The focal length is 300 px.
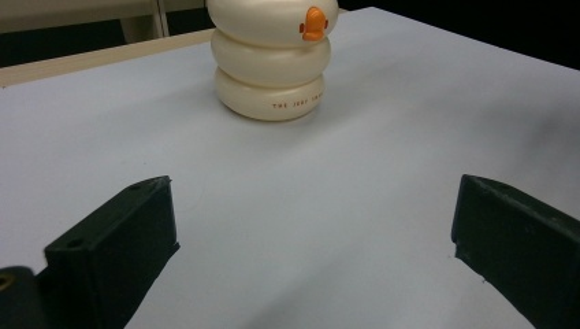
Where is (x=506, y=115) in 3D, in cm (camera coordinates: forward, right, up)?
(31.0, 22.9, 5.1)

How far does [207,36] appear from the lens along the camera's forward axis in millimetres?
456

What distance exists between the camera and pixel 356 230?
0.624 ft

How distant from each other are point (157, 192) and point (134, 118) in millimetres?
215

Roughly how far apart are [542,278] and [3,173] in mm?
284

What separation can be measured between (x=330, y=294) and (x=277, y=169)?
99 millimetres

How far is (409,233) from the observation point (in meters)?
0.192

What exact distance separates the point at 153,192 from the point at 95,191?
0.507 ft

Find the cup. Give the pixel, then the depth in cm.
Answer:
[274,62], 22.6 cm

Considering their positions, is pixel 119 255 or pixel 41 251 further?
pixel 41 251

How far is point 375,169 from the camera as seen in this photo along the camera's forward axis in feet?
0.770

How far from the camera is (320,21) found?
20.8cm

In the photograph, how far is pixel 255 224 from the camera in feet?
0.618

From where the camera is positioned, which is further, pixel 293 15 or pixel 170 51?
pixel 170 51

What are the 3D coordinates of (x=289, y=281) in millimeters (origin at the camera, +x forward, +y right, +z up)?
(162, 0, -64)

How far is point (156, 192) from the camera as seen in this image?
75 mm

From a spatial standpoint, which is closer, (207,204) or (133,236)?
(133,236)

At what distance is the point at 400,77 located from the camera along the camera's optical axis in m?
0.361
